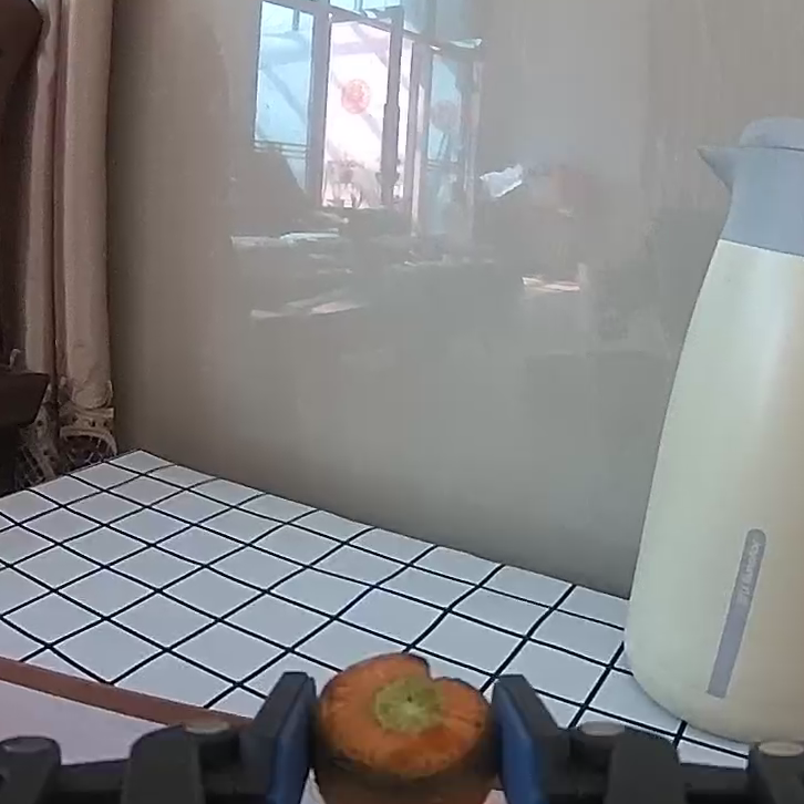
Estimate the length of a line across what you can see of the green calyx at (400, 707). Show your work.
True span ~ 1.1 cm
Edges: (373, 715), (439, 698)
Span in the image = sqrt((439 - 373)**2 + (715 - 698)**2) = 68 px
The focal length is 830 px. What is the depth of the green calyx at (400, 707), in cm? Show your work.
Depth = focal length * true span / span in the image = 830 * 1.1 / 68 = 13.4 cm
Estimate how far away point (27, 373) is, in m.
0.634
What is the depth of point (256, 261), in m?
0.599
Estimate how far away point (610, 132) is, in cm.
44.2
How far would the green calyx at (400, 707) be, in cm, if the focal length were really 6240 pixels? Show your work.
Depth = focal length * true span / span in the image = 6240 * 1.1 / 68 = 100.9 cm
